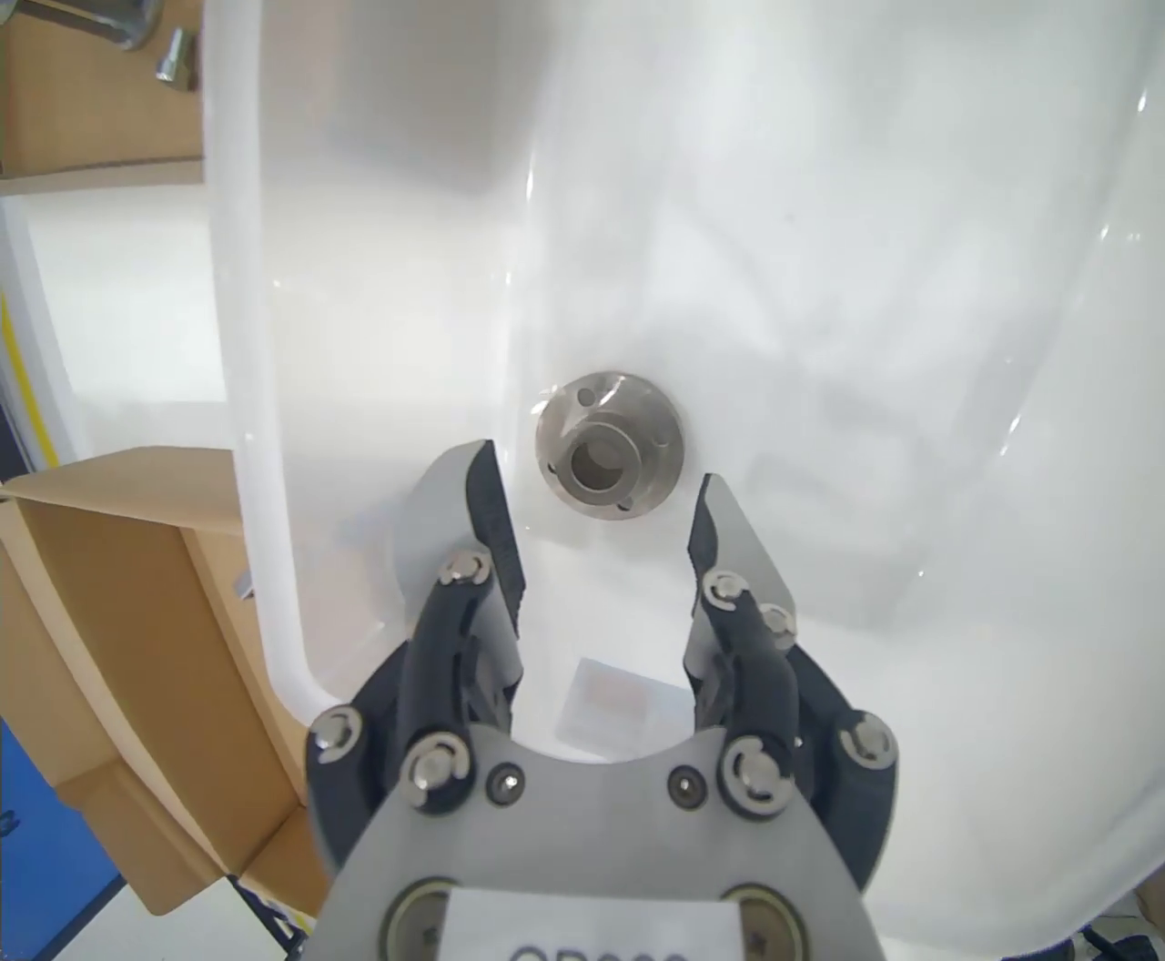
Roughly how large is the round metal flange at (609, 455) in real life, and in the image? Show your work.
Physical size ≈ 5.2 cm
Endpoints: (609, 371), (609, 519)
Size in pixels = 519 − 371 = 148 px
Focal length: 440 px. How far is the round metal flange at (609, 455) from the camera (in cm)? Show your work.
Depth = focal length × physical size ÷ size in pixels = 440 × 5.2 ÷ 148 = 15.5 cm
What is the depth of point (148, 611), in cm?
24.2
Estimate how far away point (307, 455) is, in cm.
9.4
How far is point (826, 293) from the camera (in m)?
0.128
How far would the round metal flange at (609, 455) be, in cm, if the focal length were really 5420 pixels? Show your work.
Depth = focal length × physical size ÷ size in pixels = 5420 × 5.2 ÷ 148 = 190.4 cm
